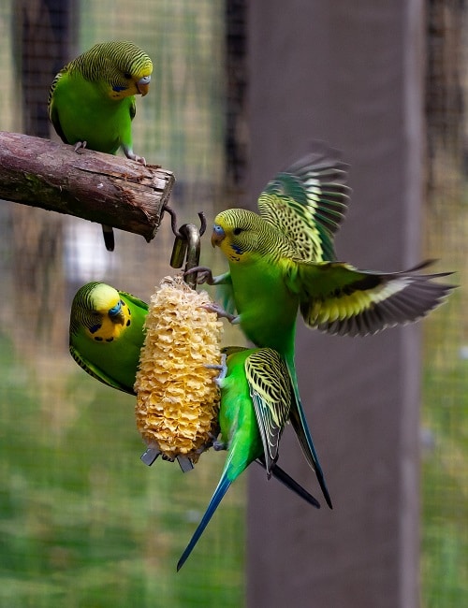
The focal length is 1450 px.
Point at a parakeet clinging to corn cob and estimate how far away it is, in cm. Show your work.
Location: (308, 272)
Opposite edges: (271, 182), (330, 505)
Apparent size = √((330 - 271)² + (505 - 182)²) = 328 px
Real size ≈ 19.8 cm
Depth = focal length × real size / apparent size = 1450 × 19.8 / 328 = 87.5 cm
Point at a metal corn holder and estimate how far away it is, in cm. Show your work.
Location: (178, 260)
Opposite edges: (163, 456), (200, 211)
Apparent size = √((200 - 163)² + (456 - 211)²) = 248 px
Real size ≈ 13.6 cm
Depth = focal length × real size / apparent size = 1450 × 13.6 / 248 = 79.5 cm
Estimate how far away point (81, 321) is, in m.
0.870
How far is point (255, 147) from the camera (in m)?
1.026
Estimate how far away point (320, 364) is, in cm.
101.3
